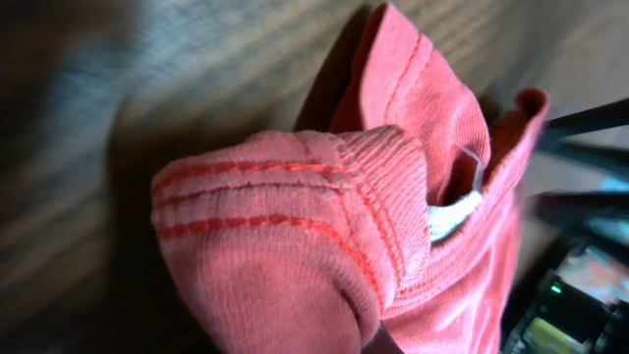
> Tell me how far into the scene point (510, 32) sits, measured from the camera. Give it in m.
Around 0.139m.
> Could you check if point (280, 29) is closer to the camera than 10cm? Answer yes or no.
yes
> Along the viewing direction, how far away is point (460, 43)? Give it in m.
About 0.118m.
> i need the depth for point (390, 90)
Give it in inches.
It's 3.5in away.
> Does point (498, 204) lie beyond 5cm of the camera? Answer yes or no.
yes
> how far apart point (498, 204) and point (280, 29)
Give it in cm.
Straight line: 9.8cm.
